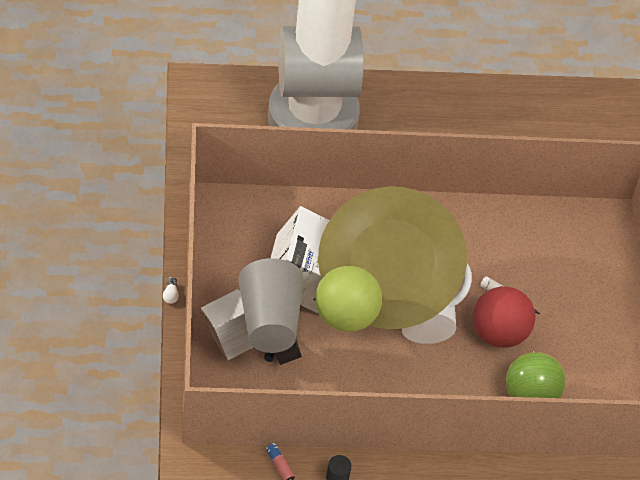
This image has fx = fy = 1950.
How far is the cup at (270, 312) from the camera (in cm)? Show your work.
Real size ≈ 11.2 cm
Endpoints: (270, 258), (270, 352)
Apparent size = 352 − 258 = 94 px
Depth = focal length × real size / apparent size = 1950 × 11.2 / 94 = 232.3 cm
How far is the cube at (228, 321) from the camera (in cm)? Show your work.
Real size ≈ 7.3 cm
Endpoints: (219, 298), (242, 352)
Apparent size = √((242 − 219)² + (352 − 298)²) = 59 px
Depth = focal length × real size / apparent size = 1950 × 7.3 / 59 = 241.3 cm
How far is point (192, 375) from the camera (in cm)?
240.2
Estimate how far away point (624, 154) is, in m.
2.55
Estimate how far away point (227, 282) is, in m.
2.49
